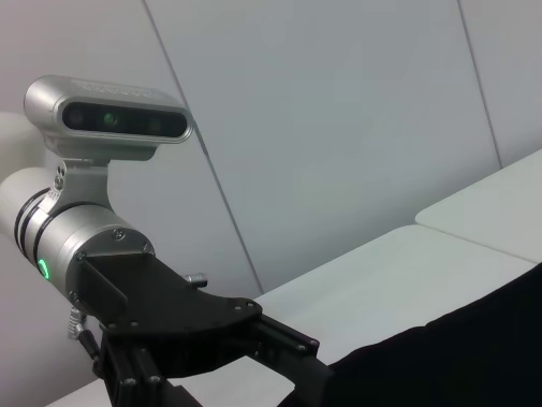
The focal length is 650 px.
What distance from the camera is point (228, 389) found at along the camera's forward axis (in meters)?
0.64

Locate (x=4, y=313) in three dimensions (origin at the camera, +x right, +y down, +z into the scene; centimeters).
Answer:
(-31.8, 13.1, 80.4)

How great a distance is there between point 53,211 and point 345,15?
529mm

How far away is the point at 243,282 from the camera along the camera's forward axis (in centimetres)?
88.0

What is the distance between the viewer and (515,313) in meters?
0.57

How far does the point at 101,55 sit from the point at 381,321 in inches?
17.48

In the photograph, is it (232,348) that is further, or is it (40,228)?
(40,228)

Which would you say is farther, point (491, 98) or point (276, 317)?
point (491, 98)

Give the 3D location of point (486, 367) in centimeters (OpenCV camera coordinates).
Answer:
(17.1, 13.1, 51.6)

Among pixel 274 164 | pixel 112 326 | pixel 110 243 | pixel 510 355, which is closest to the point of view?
pixel 112 326

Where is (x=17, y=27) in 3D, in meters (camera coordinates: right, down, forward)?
(-0.284, -0.198, 0.746)

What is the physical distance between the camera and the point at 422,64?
0.88 metres

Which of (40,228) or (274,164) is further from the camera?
(274,164)

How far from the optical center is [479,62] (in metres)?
0.90

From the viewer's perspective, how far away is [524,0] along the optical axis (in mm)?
891

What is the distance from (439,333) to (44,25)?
1.789ft

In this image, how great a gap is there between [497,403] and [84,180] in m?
0.33

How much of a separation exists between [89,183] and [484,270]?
0.42 m

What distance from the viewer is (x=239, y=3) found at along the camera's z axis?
31.49 inches

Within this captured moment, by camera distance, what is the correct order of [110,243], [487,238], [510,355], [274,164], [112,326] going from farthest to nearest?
[274,164]
[487,238]
[510,355]
[110,243]
[112,326]

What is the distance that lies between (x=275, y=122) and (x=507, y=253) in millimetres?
333

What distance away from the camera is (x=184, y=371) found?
35.7cm

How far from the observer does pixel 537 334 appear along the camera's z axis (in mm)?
528
